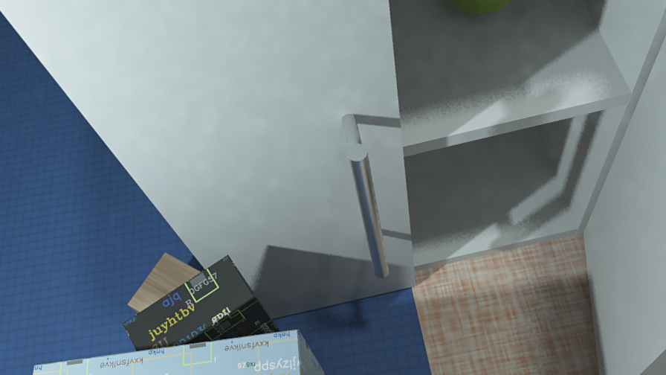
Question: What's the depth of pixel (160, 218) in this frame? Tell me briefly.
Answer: Looks like 70.2cm.

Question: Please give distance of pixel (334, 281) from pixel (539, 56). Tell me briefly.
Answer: It comes to 24.7cm.

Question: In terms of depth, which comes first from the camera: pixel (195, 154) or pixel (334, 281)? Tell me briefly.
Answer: Pixel (195, 154) is in front.

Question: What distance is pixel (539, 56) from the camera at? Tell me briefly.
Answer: Looks like 46.7cm.

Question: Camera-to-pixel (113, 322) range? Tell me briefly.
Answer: It's 65.3cm away.

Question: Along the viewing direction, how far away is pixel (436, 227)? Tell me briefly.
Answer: I'd estimate 63.9cm.

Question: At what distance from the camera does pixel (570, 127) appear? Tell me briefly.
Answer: I'd estimate 57.5cm.

